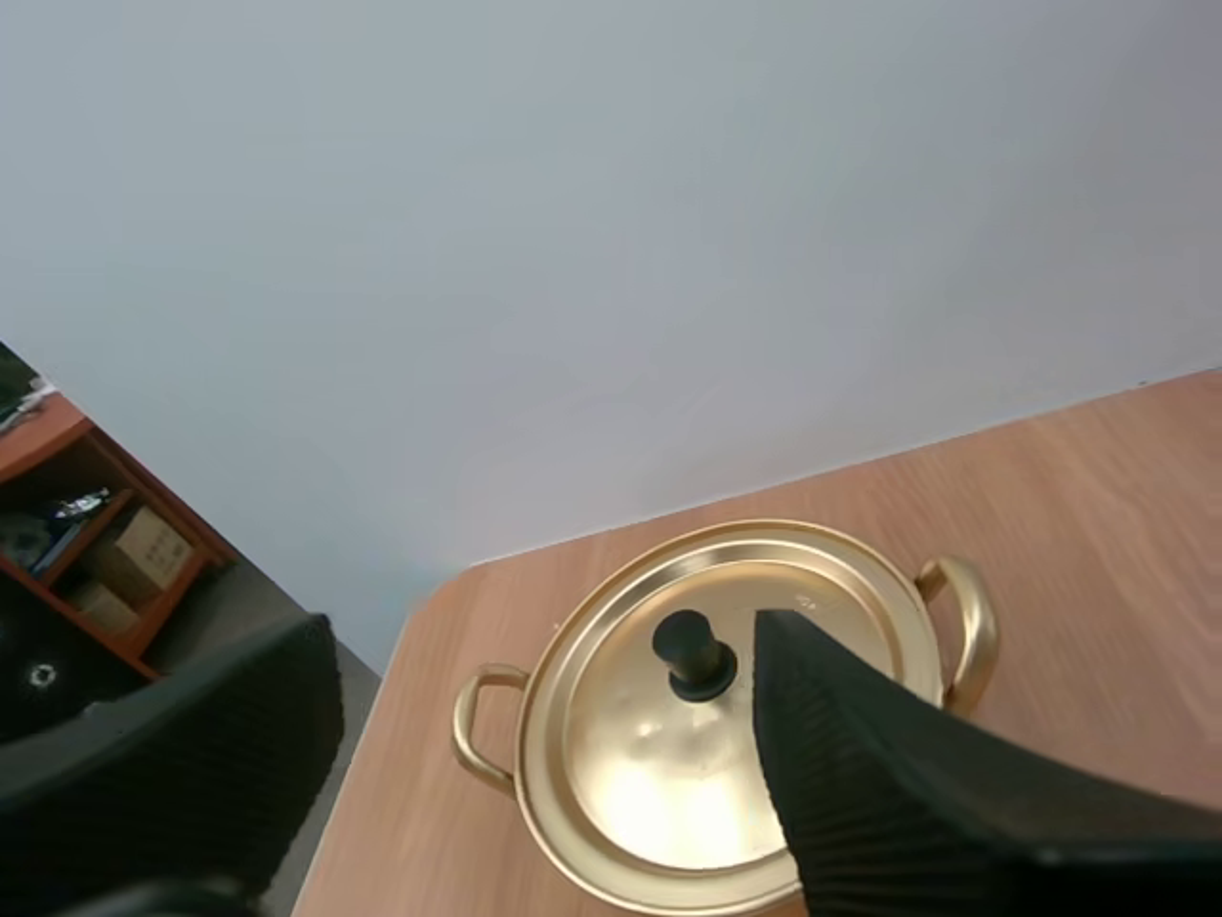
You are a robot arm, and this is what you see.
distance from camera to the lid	28 cm
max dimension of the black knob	3 cm
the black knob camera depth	27 cm
